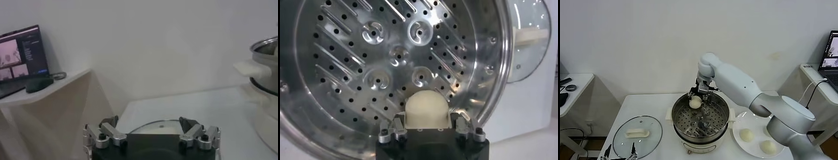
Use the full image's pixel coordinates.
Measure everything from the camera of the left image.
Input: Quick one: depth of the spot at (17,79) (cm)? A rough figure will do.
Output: ~84 cm
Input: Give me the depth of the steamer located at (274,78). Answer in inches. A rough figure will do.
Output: ~11 in
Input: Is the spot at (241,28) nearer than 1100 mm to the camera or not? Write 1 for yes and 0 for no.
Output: 1
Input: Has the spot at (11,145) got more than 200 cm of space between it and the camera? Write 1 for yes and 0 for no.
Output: 0
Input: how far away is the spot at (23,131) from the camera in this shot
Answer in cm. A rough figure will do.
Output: ~104 cm
